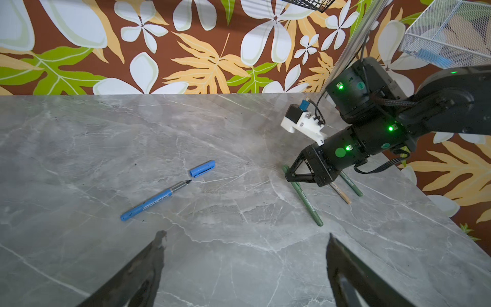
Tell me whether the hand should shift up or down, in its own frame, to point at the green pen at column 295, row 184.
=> down
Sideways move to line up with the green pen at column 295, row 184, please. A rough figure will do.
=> 12 centimetres right
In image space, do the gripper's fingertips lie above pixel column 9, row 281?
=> yes
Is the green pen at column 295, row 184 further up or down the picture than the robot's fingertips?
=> up
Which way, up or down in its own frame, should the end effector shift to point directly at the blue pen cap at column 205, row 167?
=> down
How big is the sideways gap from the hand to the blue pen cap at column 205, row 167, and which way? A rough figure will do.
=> 8 centimetres left
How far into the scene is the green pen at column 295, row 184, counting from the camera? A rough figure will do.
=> 39 centimetres
